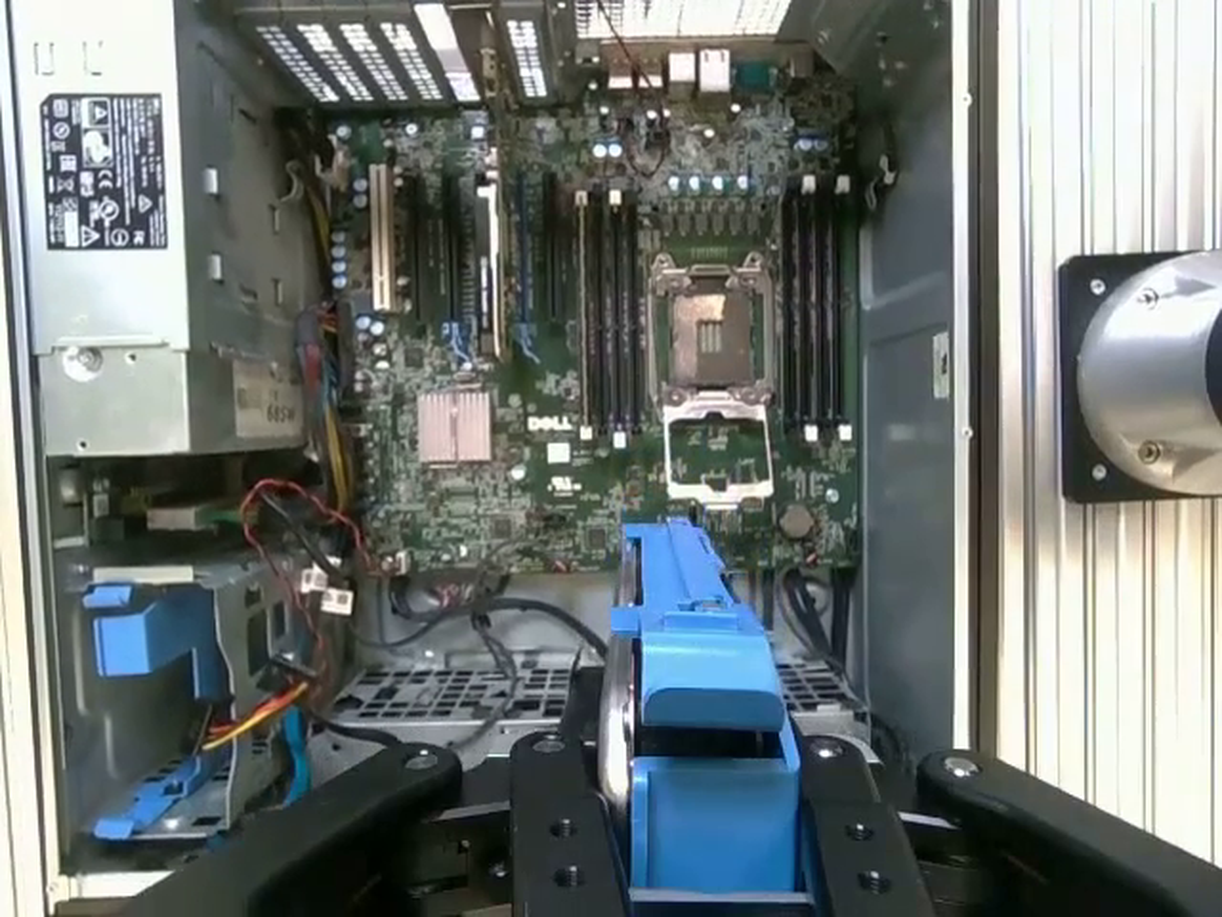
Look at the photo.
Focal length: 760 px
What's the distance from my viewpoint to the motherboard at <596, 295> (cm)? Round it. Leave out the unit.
46
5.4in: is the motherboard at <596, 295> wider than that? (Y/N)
Y.
